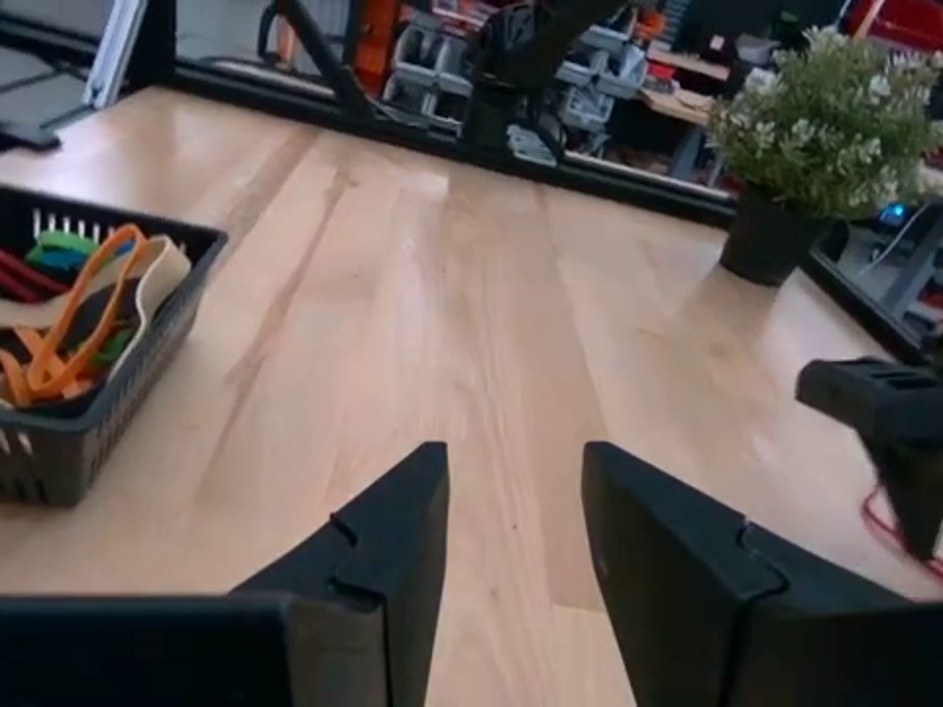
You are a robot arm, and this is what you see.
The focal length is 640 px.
I need to move sideways to line up with the small black slotted plastic bin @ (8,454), and the move is 152 mm to the left.
In the pointing direction, the distance still to close between the jaws and the small black slotted plastic bin is 81 mm.
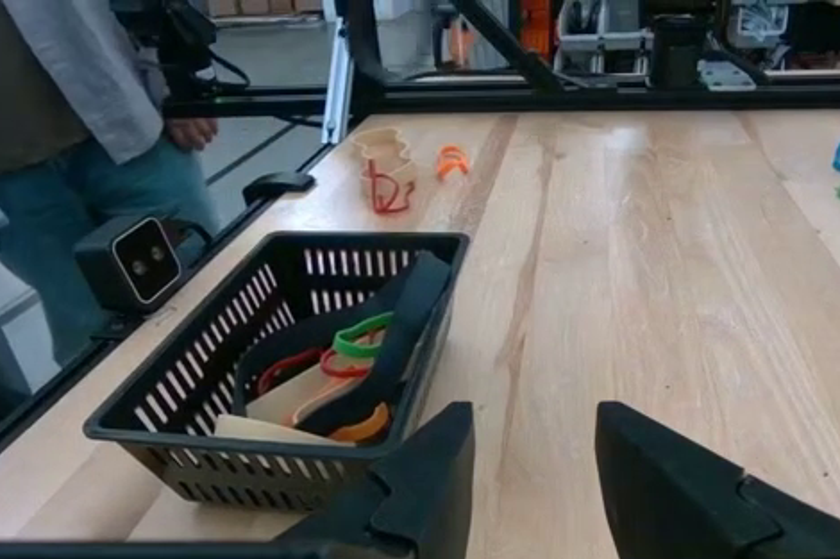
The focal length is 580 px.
I need to move sideways to line up with the small black slotted plastic bin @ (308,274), and the move is 103 mm to the left.
In the pointing direction, the distance still to close between the jaws and the small black slotted plastic bin is 212 mm.
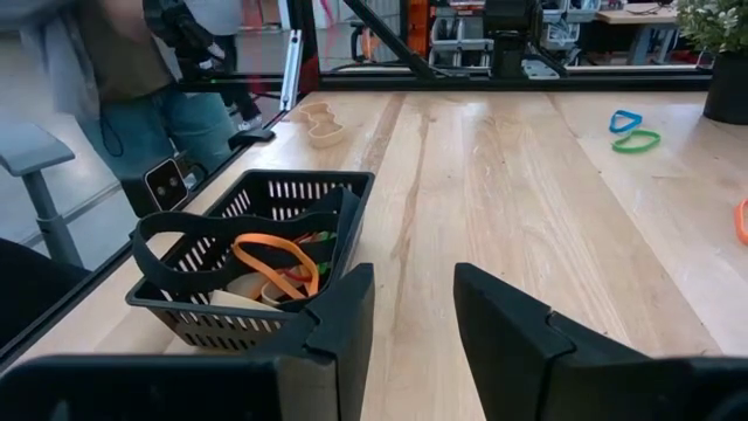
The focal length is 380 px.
I need to move sideways to line up with the small black slotted plastic bin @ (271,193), and the move is 99 mm to the left.
In the pointing direction, the distance still to close between the jaws and the small black slotted plastic bin is 211 mm.
